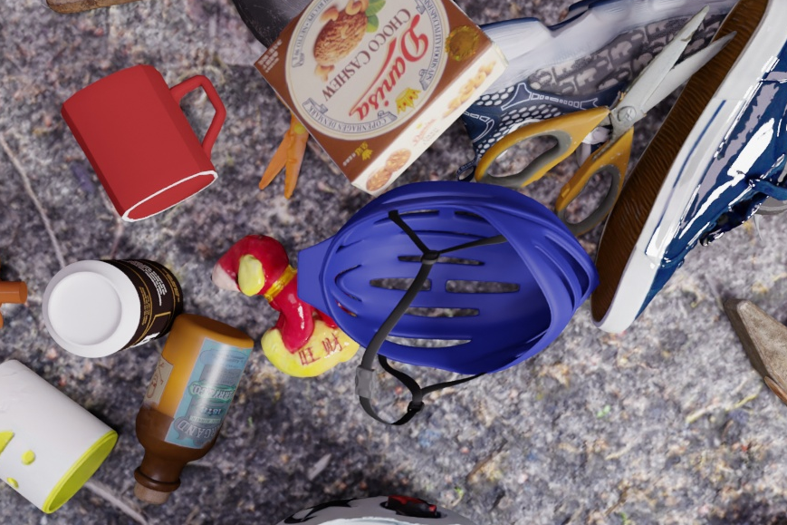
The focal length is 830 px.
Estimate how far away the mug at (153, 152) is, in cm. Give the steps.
Edge pixels: (119, 70), (191, 195)
True span across the view ≈ 11.8 cm
Span in the image = √((191 − 119)² + (195 − 70)²) = 144 px
Depth = focal length × true span / span in the image = 830 × 11.8 / 144 = 68.0 cm
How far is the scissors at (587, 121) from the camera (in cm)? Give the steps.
Edge pixels: (495, 184), (734, 33)
True span across the view ≈ 22.0 cm
Span in the image = √((734 − 495)² + (184 − 33)²) = 283 px
Depth = focal length × true span / span in the image = 830 × 22.0 / 283 = 64.5 cm
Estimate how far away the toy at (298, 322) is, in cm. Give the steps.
Edge pixels: (232, 244), (328, 370)
True span across the view ≈ 13.4 cm
Span in the image = √((328 − 232)² + (370 − 244)²) = 158 px
Depth = focal length × true span / span in the image = 830 × 13.4 / 158 = 70.4 cm
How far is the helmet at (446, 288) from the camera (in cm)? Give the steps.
Edge pixels: (357, 395), (591, 260)
True span across the view ≈ 20.3 cm
Span in the image = √((591 − 357)² + (395 − 260)²) = 270 px
Depth = focal length × true span / span in the image = 830 × 20.3 / 270 = 62.4 cm
